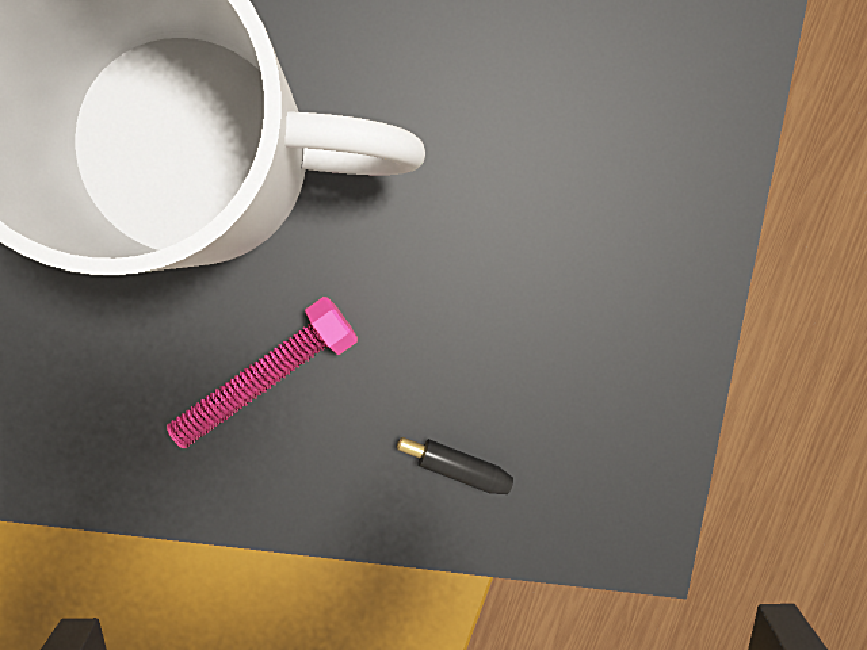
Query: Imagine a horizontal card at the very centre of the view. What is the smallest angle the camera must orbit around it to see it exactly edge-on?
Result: around 82 degrees
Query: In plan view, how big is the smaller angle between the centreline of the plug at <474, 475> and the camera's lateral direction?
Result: around 23 degrees
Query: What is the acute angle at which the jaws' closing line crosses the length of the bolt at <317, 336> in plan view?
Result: around 34 degrees
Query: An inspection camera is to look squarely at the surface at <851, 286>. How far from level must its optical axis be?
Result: around 90 degrees
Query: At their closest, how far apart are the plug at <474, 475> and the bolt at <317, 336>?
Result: around 0.042 m
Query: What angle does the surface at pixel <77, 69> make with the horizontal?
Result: around 90 degrees
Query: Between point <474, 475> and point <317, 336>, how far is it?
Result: around 0.083 m
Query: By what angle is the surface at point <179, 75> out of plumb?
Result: around 90 degrees
